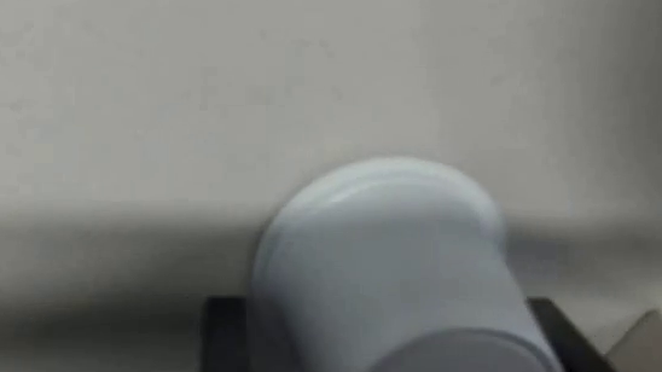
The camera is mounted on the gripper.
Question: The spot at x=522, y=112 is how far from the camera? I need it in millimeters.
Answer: 173mm

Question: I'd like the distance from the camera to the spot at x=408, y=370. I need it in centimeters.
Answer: 13.9cm

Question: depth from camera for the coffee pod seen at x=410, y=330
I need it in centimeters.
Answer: 13.9cm

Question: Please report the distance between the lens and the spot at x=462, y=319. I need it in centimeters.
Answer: 14.0cm

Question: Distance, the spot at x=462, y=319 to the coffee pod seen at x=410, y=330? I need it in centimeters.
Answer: 0.8cm

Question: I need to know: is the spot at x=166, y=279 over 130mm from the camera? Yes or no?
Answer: yes

